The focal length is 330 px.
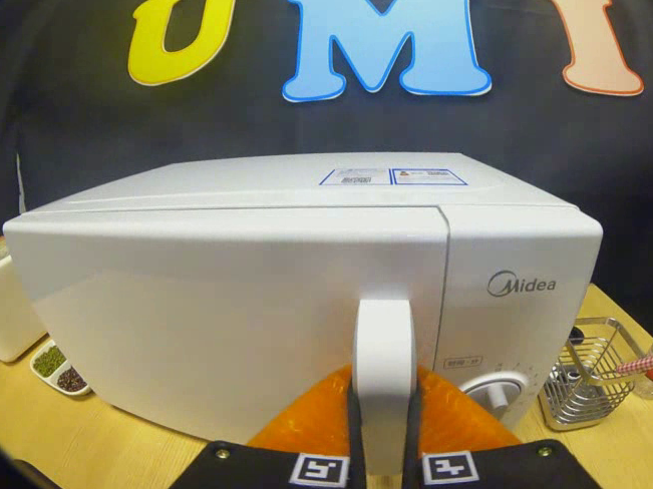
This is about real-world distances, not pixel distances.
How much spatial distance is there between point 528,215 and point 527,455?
96 millimetres

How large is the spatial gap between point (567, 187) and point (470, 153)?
164 millimetres

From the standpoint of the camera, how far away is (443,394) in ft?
0.331

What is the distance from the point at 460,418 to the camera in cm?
8.6

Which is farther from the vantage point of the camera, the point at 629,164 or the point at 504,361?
the point at 629,164

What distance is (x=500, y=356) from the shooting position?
4.88 inches

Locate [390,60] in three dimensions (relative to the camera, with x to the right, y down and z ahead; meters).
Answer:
(0.087, -0.332, 0.433)

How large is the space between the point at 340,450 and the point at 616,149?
0.558 m

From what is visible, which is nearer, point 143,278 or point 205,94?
point 143,278

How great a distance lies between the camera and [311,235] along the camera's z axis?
0.113 meters

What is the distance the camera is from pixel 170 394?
7.23 inches

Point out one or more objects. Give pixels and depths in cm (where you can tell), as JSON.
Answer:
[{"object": "table", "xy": [74, 447]}, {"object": "upright door handle", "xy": [385, 367], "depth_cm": 10.0}, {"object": "microwave", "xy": [295, 307], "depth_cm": 12.7}]

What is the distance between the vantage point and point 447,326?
0.394 ft

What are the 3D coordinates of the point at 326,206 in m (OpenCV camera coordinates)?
(0.000, -0.017, 0.129)

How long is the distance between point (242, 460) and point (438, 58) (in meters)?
0.553

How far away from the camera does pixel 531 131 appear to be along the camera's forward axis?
39.3 centimetres

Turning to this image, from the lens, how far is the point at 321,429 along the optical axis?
0.089 metres
